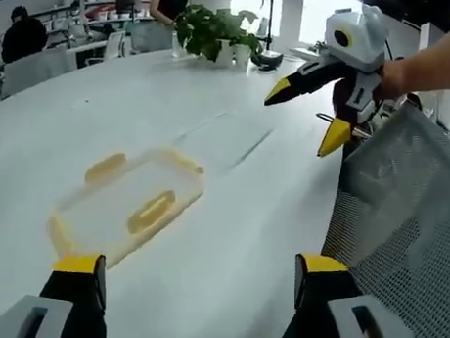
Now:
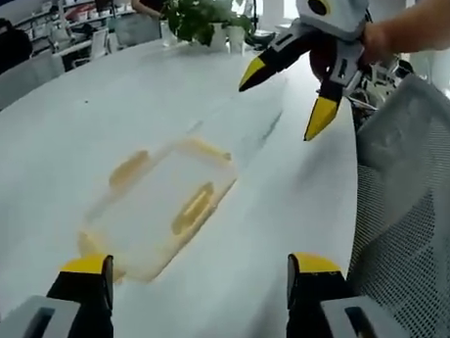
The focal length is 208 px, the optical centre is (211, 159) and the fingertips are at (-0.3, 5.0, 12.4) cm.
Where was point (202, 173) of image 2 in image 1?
[171, 182]
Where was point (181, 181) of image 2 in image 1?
[150, 187]
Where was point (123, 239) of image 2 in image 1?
[88, 230]
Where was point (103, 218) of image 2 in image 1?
[73, 210]
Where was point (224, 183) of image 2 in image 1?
[190, 194]
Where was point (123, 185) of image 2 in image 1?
[97, 183]
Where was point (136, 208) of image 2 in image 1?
[104, 204]
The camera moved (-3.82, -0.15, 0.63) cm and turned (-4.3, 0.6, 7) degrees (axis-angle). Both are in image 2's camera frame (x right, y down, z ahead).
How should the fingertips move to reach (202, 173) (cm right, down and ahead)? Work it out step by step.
In image 1: (171, 182)
Lens distortion: small
Corrected for the turn = (171, 182) rotated by (4.3, -0.6, -7) degrees = (171, 171)
Shift in x = 171 - 202 = -31 px
Pixels from centre = 171 - 211 = -40 px
Depth = (focal length * move right - pixels from centre * move ahead) / shift = (208 * (-3.82) - (-40) * 0.63) / (-31) = (-794.56 - (-25.2)) / (-31) = -769.36 / (-31) = 24.8 cm
Right of the camera = (x - centre x) * depth / focal length = (202 - 211) * 24.8 / 208 = -1.1 cm
Down from the camera = (y - centre y) * depth / focal length = (173 - 159) * 24.8 / 208 = 1.7 cm
Offset = (right, down, depth) - fingertips = (-1.1, 1.7, 24.8) - (-0.3, 5.0, 12.4) = (-0.8, -3.3, 12.4) cm
Between the fingers? no
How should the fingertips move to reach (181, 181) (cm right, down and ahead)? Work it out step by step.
In image 1: (150, 187)
Lens distortion: small
Corrected for the turn = (150, 187) rotated by (4.3, -0.6, -7) degrees = (151, 179)
Shift in x = 151 - 181 = -30 px
Pixels from centre = 151 - 211 = -60 px
Depth = (focal length * move right - pixels from centre * move ahead) / shift = (208 * (-3.82) - (-60) * 0.63) / (-30) = (-794.56 - (-37.8)) / (-30) = -756.76 / (-30) = 25.2 cm
Right of the camera = (x - centre x) * depth / focal length = (181 - 211) * 25.2 / 208 = -3.6 cm
Down from the camera = (y - centre y) * depth / focal length = (181 - 159) * 25.2 / 208 = 2.7 cm
Offset = (right, down, depth) - fingertips = (-3.6, 2.7, 25.2) - (-0.3, 5.0, 12.4) = (-3.3, -2.3, 12.8) cm
Between the fingers? no
